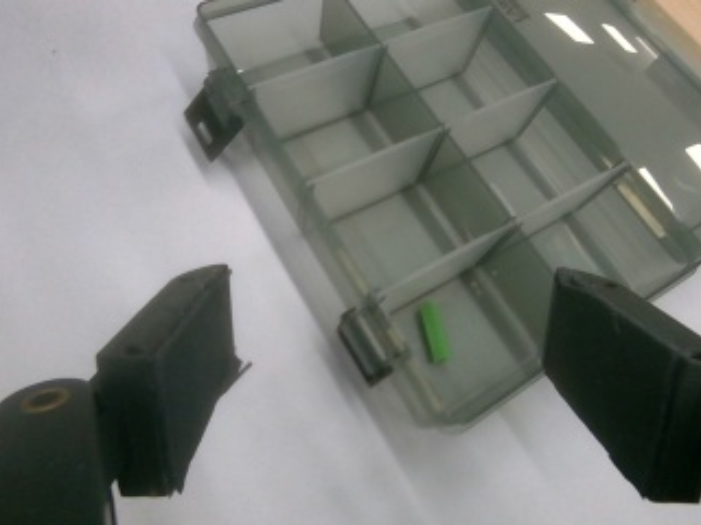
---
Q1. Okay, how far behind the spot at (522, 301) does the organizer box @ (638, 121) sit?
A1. 6.6 centimeters

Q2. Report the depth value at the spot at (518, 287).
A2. 19.7 centimeters

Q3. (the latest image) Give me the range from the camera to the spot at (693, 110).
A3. 27.3 centimeters

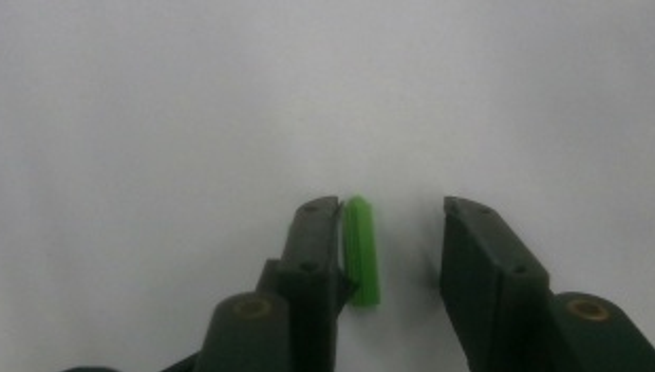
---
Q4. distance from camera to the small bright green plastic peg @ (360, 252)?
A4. 9.7 centimeters

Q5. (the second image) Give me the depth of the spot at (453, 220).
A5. 8.5 centimeters

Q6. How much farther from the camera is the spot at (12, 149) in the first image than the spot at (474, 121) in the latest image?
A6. 9.1 centimeters

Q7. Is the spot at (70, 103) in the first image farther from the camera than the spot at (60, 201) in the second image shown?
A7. yes

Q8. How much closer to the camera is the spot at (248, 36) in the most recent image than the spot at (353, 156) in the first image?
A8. 11.0 centimeters

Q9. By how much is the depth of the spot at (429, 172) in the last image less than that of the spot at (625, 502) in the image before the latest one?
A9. 7.4 centimeters

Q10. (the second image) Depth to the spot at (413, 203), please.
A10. 11.2 centimeters

